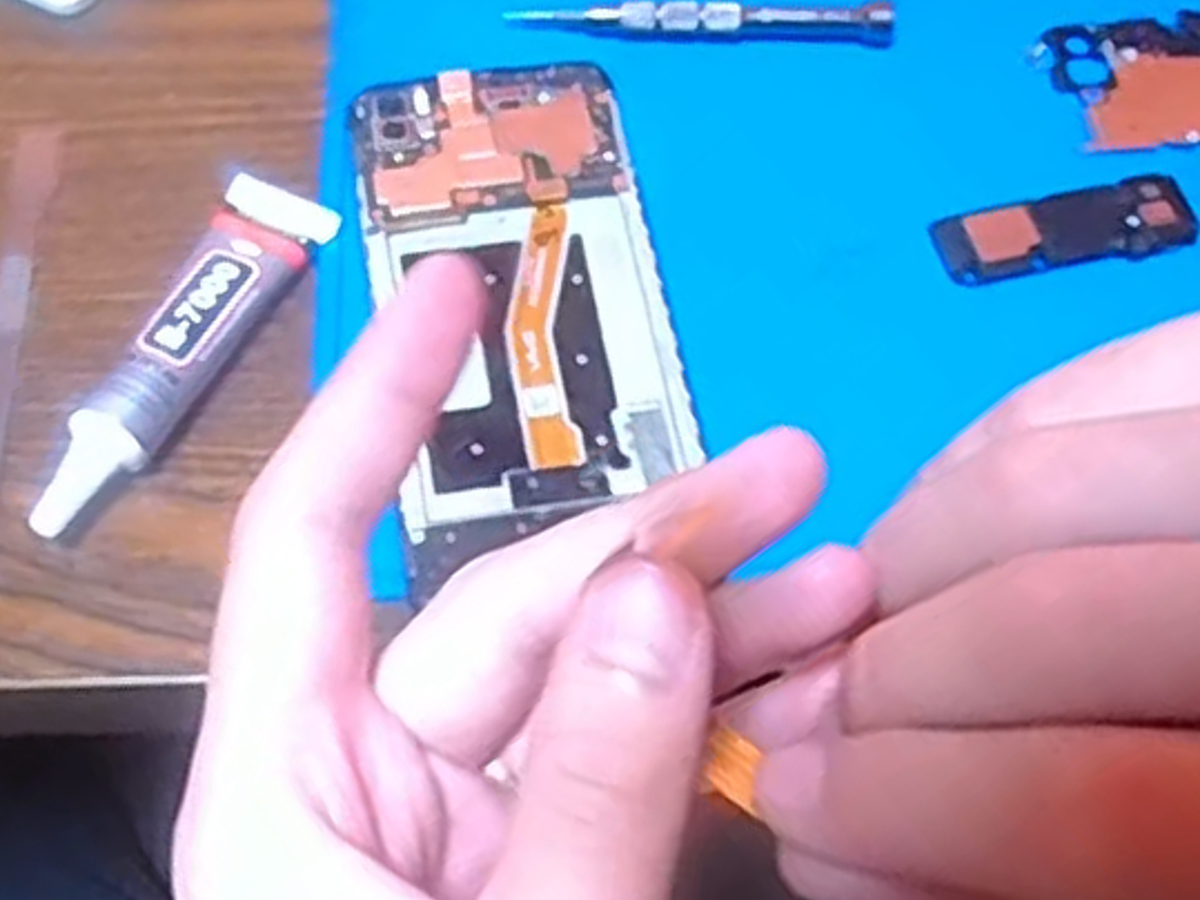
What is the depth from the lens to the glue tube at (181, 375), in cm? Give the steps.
Edge pixels: (295, 195), (30, 531)
True span parallel to the image plane ≈ 10.2 cm
Apparent span = √((295 − 30)² + (531 − 195)²) = 428 px
Focal length ≈ 1360 px
Depth = focal length × true span ÷ apparent span = 1360 × 10.2 ÷ 428 = 32.4 cm
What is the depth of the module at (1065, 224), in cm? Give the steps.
Edge pixels: (940, 260), (1191, 207)
True span parallel to the image plane ≈ 6.5 cm
Apparent span = √((1191 − 940)² + (260 − 207)²) = 257 px
Depth = focal length × true span ÷ apparent span = 1360 × 6.5 ÷ 257 = 34.4 cm
